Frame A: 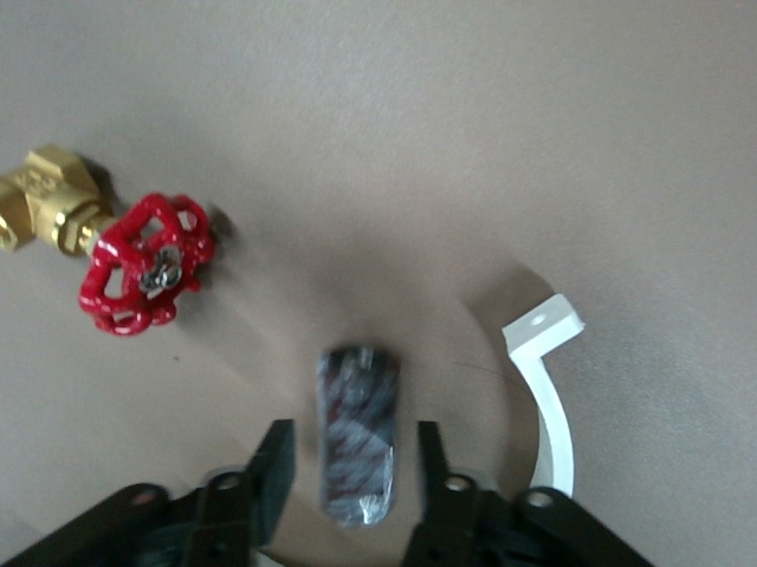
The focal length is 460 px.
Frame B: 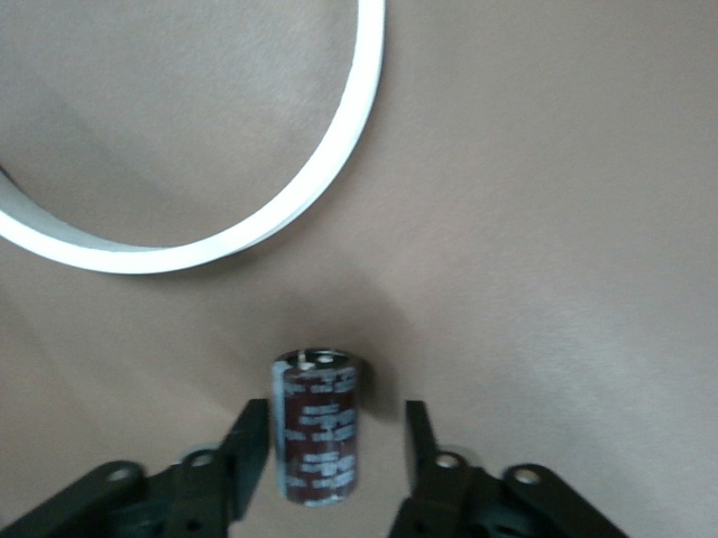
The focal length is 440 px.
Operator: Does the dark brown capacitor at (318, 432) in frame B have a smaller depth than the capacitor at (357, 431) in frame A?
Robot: yes
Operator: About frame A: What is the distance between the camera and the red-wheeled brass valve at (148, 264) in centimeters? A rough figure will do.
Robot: 14 centimetres
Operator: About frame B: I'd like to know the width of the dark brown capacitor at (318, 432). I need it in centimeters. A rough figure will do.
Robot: 3 centimetres
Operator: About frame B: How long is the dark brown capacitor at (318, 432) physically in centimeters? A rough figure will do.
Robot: 5 centimetres
